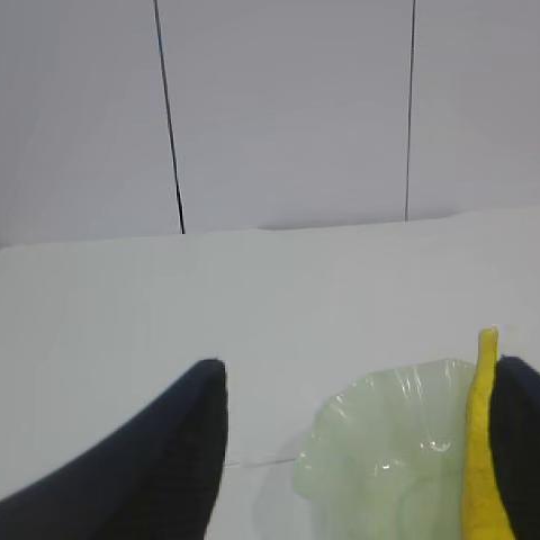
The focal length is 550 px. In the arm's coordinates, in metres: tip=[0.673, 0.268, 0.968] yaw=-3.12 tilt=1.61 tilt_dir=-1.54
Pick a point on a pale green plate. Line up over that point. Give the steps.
Pale green plate: at (375, 451)
Spot straight below the gripper: below the picture
Offset right in the picture ≈ 0.021 m
Offset up in the picture ≈ 0.215 m
Picture right, in the arm's axes = (cos(yaw), sin(yaw)) = (cos(-3.12), sin(-3.12)) = (-1.000, -0.022)
Picture up, in the arm's axes = (-sin(yaw), cos(yaw)) = (0.022, -1.000)
Move = offset right * picture right + offset up * picture up = 0.021 * (-1.000, -0.022) + 0.215 * (0.022, -1.000) = (-0.016, -0.215) m
Target = tip + move = (0.673, 0.268) + (-0.016, -0.215) = (0.657, 0.053) m
Length of the move = sqrt((-0.016)^2 + (-0.215)^2) = 0.216 m
Lined up already (within 0.02 m)? 0.216 >= 0.02, so no
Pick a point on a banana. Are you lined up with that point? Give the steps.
Banana: at (478, 444)
Spot straight below the gripper: below the picture
Offset right in the picture ≈ 0.090 m
Offset up in the picture ≈ 0.209 m
Picture right, in the arm's axes = (cos(yaw), sin(yaw)) = (cos(-3.12), sin(-3.12)) = (-1.000, -0.022)
Picture up, in the arm's axes = (-sin(yaw), cos(yaw)) = (0.022, -1.000)
Move = offset right * picture right + offset up * picture up = 0.090 * (-1.000, -0.022) + 0.209 * (0.022, -1.000) = (-0.085, -0.211) m
Target = tip + move = (0.673, 0.268) + (-0.085, -0.211) = (0.588, 0.057) m
Length of the move = sqrt((-0.085)^2 + (-0.211)^2) = 0.227 m
Lined up (within 0.02 m)? 0.227 >= 0.02, so no
